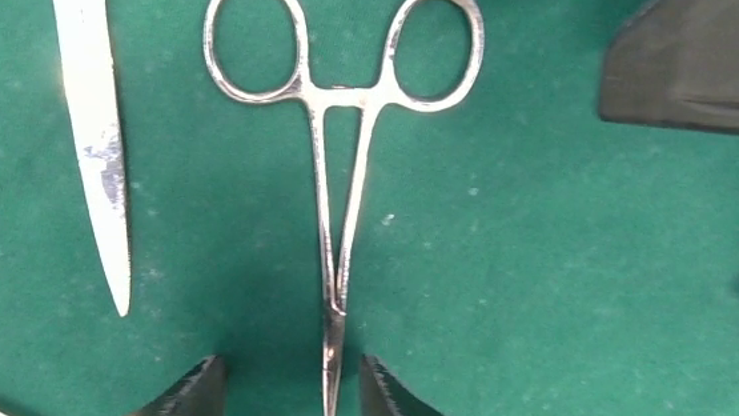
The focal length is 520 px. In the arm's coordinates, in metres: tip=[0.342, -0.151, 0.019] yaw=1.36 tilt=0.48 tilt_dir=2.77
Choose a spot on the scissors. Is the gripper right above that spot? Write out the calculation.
Scissors: pixel (370, 99)
Spot straight below the gripper: (292, 357)
Gap right in the picture ~ 0.020 m
Gap up in the picture ~ 0.072 m
Picture right, in the arm's axes = (cos(yaw), sin(yaw)) = (cos(1.36), sin(1.36)) = (0.209, 0.978)
Picture up, in the arm's axes = (-sin(yaw), cos(yaw)) = (-0.978, 0.209)
Move = gap right * picture right + gap up * picture up = 0.020 * (0.209, 0.978) + 0.072 * (-0.978, 0.209) = (-0.066, 0.035) m
Goal = tip + move = (0.342, -0.151) + (-0.066, 0.035) = (0.276, -0.116) m
Length of the move = sqrt((-0.066)**2 + 0.035**2) = 0.075 m
Lined up (within 0.02 m)? 0.075 >= 0.02, so no
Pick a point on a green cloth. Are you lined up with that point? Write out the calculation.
Green cloth: pixel (545, 272)
Spot straight below the gripper: (292, 357)
Gap right in the picture ~ 0.074 m
Gap up in the picture ~ 0.024 m
Picture right, in the arm's axes = (cos(yaw), sin(yaw)) = (cos(1.36), sin(1.36)) = (0.209, 0.978)
Picture up, in the arm's axes = (-sin(yaw), cos(yaw)) = (-0.978, 0.209)
Move = gap right * picture right + gap up * picture up = 0.074 * (0.209, 0.978) + 0.024 * (-0.978, 0.209) = (-0.008, 0.077) m
Goal = tip + move = (0.342, -0.151) + (-0.008, 0.077) = (0.334, -0.074) m
Length of the move = sqrt((-0.008)**2 + 0.077**2) = 0.077 m
Lined up (within 0.02 m)? 0.077 >= 0.02, so no
